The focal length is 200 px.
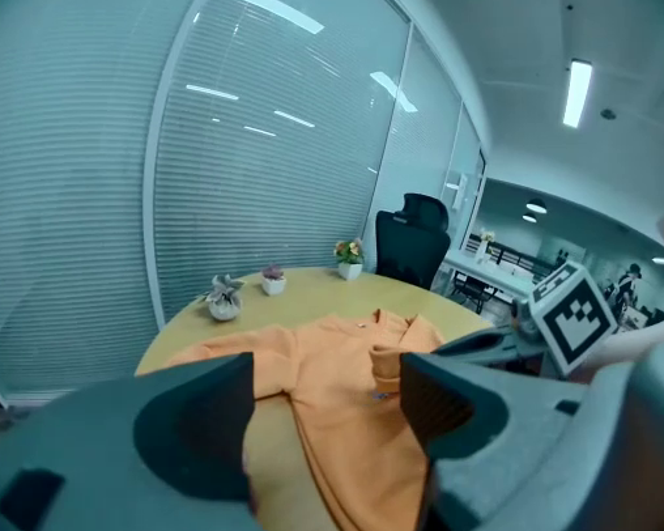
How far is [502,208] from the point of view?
3.030 m

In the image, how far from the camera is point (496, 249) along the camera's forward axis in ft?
10.457

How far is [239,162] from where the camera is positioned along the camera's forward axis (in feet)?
2.088

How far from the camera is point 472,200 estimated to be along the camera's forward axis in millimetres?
2892

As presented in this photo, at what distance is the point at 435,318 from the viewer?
594 millimetres

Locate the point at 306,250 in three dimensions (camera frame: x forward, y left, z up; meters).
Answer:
(1.007, 0.132, 0.077)

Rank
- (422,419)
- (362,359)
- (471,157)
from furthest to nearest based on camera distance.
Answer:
(471,157) > (362,359) > (422,419)

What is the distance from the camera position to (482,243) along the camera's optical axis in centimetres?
192.4

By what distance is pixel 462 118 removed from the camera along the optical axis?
1.595m

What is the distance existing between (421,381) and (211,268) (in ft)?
2.763

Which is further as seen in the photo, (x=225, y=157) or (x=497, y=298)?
(x=497, y=298)

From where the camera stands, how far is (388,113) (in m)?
0.963

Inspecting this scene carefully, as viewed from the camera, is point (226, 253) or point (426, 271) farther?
point (426, 271)

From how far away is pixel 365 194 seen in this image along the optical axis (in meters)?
1.113

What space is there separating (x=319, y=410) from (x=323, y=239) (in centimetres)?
88.1

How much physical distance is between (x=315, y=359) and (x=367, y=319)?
20.7cm

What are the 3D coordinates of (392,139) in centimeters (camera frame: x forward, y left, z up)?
(105.6, -37.6, 77.7)

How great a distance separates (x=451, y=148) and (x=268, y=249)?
2.033m

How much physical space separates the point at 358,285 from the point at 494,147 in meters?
4.236

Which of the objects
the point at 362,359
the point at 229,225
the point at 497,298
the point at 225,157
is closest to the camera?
the point at 362,359

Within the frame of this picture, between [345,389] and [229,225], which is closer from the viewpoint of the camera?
[345,389]

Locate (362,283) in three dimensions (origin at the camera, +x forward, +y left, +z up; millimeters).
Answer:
(752, -118, -69)

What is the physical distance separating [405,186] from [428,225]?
0.597 meters
